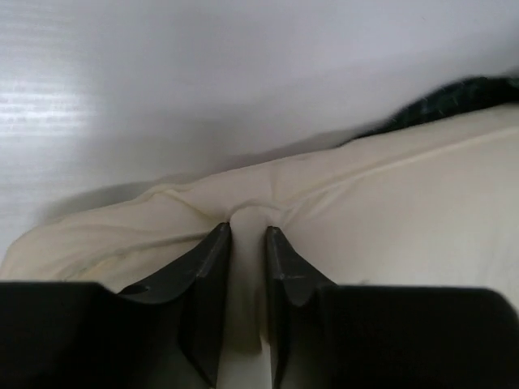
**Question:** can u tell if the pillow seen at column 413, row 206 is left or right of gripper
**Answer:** right

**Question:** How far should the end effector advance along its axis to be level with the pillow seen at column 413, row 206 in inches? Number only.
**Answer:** 1.6

